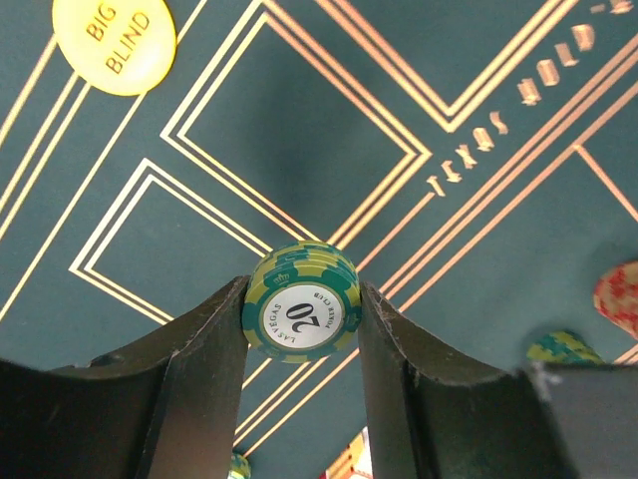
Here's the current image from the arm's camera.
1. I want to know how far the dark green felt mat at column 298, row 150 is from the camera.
Roughly 7.6 inches.
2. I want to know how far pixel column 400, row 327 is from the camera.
Roughly 3.8 inches.
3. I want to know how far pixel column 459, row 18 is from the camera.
Roughly 6.8 inches.
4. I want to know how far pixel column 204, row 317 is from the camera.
Roughly 4.1 inches.
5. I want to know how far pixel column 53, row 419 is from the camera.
Roughly 1.8 inches.
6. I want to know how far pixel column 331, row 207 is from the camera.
Roughly 8.1 inches.
